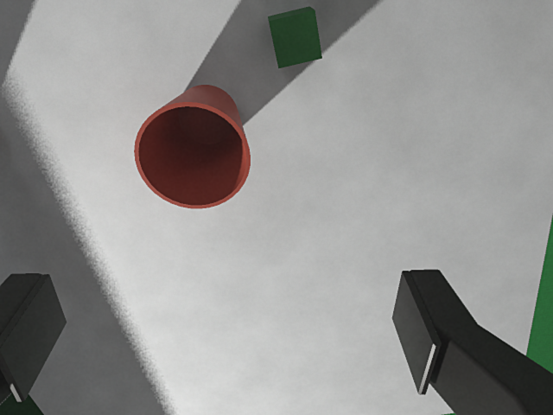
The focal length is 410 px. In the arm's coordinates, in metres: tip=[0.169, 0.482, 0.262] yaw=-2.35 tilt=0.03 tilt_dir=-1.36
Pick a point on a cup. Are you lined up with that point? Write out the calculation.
Cup: at (194, 149)
Going straight down, the gripper lands at: (248, 70)
Gap right in the image ≈ -0.049 m
Gap up in the image ≈ -0.065 m
Image right, in the arm's axes = (cos(yaw), sin(yaw)) = (cos(-2.35), sin(-2.35)) = (-0.703, -0.711)
Image up, in the arm's axes = (-sin(yaw), cos(yaw)) = (0.711, -0.703)
Move = gap right × image right + gap up × image up = -0.049 × (-0.703, -0.711) + (-0.065) × (0.711, -0.703) = (-0.012, 0.081) m
Goal = tip + move = (0.169, 0.482) + (-0.012, 0.081) = (0.157, 0.563) m
Length of the move = √((-0.012)² + 0.081²) = 0.082 m
Lined up (within 0.02 m)? 0.082 ≥ 0.02, so no
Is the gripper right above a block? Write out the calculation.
Block: at (295, 36)
Going straight down, the gripper lands at: (248, 70)
Gap right in the image ≈ 0.038 m
Gap up in the image ≈ 0.031 m
Image right, in the arm's axes = (cos(yaw), sin(yaw)) = (cos(-2.35), sin(-2.35)) = (-0.703, -0.711)
Image up, in the arm's axes = (-sin(yaw), cos(yaw)) = (0.711, -0.703)
Move = gap right × image right + gap up × image up = 0.038 × (-0.703, -0.711) + 0.031 × (0.711, -0.703) = (-0.005, -0.049) m
Goal = tip + move = (0.169, 0.482) + (-0.005, -0.049) = (0.164, 0.433) m
Length of the move = √((-0.005)² + (-0.049)²) = 0.049 m
Lined up (within 0.02 m)? 0.049 ≥ 0.02, so no
